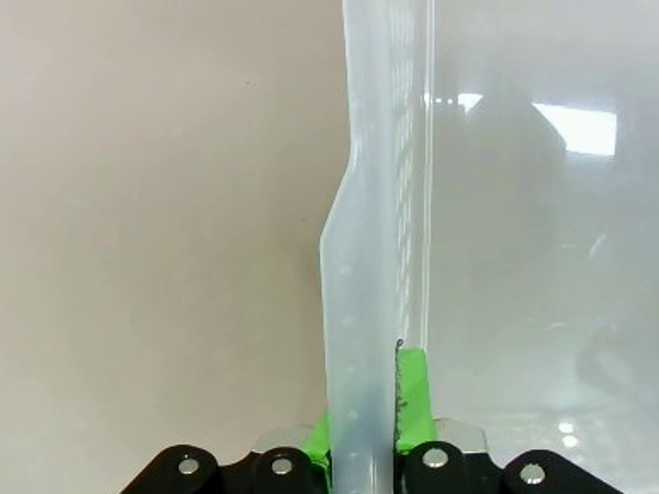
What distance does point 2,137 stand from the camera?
25.6 cm

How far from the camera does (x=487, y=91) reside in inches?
7.92

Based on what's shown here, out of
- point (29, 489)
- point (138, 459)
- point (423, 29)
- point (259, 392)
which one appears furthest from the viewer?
point (29, 489)

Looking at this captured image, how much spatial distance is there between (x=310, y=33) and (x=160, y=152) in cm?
7.7

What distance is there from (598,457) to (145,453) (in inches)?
8.62

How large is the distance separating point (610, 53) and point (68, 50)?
0.21 metres

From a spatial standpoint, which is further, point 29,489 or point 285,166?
point 29,489

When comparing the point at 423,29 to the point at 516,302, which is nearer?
the point at 423,29

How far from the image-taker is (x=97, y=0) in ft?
0.73

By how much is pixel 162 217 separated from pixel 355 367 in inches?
6.01

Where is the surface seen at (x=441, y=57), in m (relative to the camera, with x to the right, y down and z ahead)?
(0.038, -0.064, 0.200)

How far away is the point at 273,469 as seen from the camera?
106 millimetres

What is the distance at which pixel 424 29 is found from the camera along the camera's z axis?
197 mm

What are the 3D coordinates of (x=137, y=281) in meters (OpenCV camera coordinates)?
(-0.084, 0.015, 0.260)

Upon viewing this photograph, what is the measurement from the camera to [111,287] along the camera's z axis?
265 millimetres

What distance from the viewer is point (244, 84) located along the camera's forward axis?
21.7 cm

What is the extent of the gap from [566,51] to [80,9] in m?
0.19

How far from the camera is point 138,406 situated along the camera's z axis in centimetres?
28.5

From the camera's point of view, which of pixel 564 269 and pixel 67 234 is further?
pixel 67 234

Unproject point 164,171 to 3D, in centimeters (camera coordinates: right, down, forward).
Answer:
(-6.6, -3.0, 23.8)

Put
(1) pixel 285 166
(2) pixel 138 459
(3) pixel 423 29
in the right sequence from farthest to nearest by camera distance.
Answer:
(2) pixel 138 459 > (1) pixel 285 166 > (3) pixel 423 29

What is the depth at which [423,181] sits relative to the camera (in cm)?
21.6
